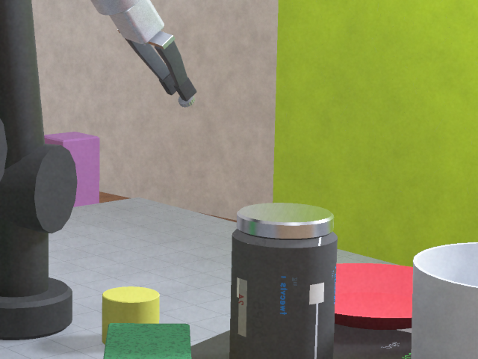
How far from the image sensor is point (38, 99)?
1.217 meters

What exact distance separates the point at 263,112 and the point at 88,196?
5.015 ft

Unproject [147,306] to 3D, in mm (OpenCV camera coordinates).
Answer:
(-81, 112, 1206)

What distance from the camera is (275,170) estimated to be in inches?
80.74

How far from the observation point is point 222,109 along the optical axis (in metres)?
4.824

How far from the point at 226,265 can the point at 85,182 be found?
178.0 centimetres

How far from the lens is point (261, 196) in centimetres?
475.4

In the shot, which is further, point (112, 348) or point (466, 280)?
point (466, 280)

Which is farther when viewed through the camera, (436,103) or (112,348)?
(436,103)

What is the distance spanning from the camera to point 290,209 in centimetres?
115.8

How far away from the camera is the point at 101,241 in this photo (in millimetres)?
1610

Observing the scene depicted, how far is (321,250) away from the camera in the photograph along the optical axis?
1.119m

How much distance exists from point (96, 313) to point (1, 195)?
17.4 centimetres

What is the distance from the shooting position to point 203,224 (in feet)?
5.618

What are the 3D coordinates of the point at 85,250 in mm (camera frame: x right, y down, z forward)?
(-176, 81, 1565)

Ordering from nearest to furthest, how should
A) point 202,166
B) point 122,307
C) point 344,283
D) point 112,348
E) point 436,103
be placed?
point 112,348 → point 122,307 → point 344,283 → point 436,103 → point 202,166

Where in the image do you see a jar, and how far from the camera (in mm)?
(283, 283), 1113 mm

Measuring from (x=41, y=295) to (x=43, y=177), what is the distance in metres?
0.114
